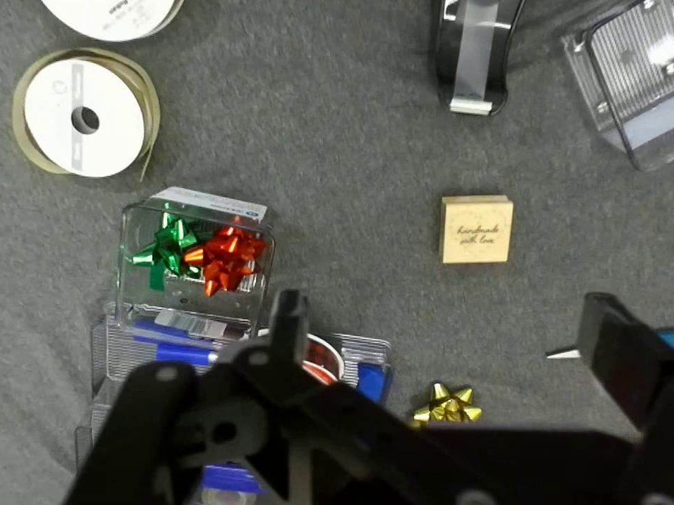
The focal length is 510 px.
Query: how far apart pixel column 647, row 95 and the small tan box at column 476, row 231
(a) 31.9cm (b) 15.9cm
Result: b
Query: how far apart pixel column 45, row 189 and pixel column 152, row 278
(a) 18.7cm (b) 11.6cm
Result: b
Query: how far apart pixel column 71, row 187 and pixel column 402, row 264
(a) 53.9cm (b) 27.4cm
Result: b
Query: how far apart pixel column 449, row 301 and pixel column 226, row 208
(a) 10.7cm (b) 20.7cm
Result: b
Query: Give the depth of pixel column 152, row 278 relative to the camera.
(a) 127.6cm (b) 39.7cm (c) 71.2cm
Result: b
